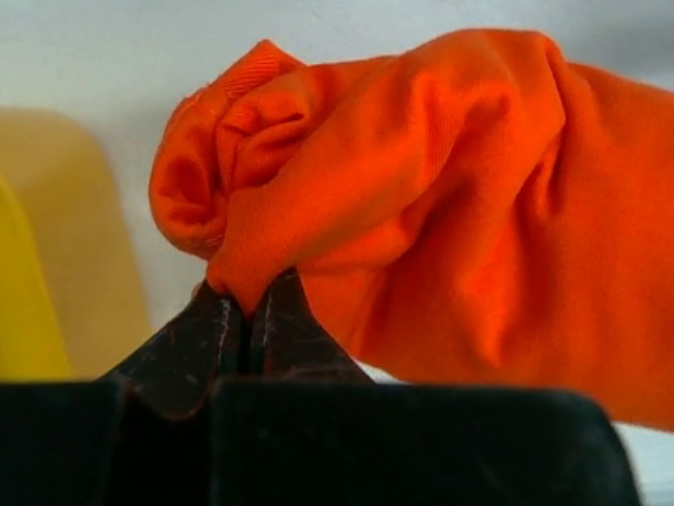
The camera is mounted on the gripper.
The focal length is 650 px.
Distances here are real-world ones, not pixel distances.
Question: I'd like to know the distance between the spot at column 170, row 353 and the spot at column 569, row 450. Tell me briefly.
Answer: The distance is about 6.6 centimeters.

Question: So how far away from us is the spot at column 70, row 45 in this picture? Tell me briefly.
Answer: Looks like 28.1 centimeters.

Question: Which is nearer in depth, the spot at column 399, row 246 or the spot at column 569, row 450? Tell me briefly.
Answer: Closer: the spot at column 569, row 450

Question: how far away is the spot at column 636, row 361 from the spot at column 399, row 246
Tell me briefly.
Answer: Around 6.0 centimeters.

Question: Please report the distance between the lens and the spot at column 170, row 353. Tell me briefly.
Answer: 9.1 centimeters from the camera.

